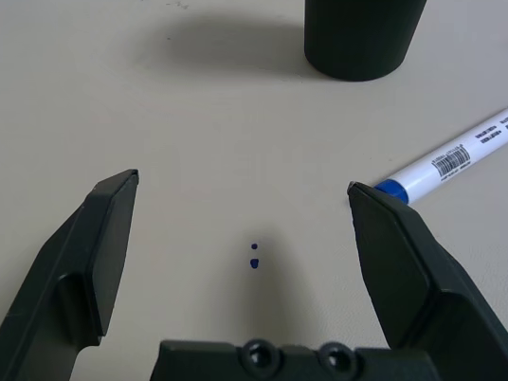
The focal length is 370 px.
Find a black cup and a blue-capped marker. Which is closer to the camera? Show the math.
Black cup: pixel (368, 3), depth ~ 19.0 cm
Blue-capped marker: pixel (453, 162), depth ~ 16.8 cm
Depths: 16.8 < 19.0
Closer to the camera: blue-capped marker
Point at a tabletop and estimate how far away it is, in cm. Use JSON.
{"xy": [23, 65], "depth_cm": 28.8}
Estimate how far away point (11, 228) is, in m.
0.181
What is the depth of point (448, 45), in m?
0.236
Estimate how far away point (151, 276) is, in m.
0.154
